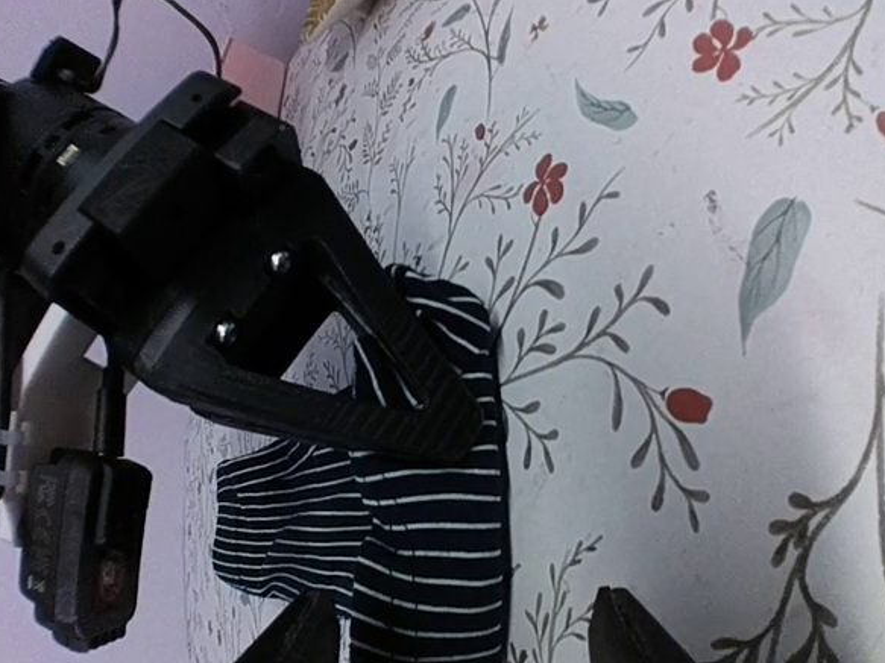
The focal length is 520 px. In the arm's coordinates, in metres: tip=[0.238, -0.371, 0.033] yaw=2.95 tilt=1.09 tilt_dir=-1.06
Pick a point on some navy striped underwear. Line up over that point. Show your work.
Navy striped underwear: at (401, 540)
Spot straight below the gripper: (565, 594)
Offset right in the picture ≈ -0.030 m
Offset up in the picture ≈ 0.014 m
Picture right, in the arm's axes = (cos(yaw), sin(yaw)) = (cos(2.95), sin(2.95)) = (-0.982, 0.190)
Picture up, in the arm's axes = (-sin(yaw), cos(yaw)) = (-0.190, -0.982)
Move = offset right · picture right + offset up · picture up = -0.030 · (-0.982, 0.190) + 0.014 · (-0.190, -0.982) = (0.027, -0.019) m
Target = tip + move = (0.238, -0.371) + (0.027, -0.019) = (0.265, -0.390) m
Distance to move = √(0.027² + (-0.019)²) = 0.033 m
Already lined up (within 0.02 m)? 0.033 ≥ 0.02, so no
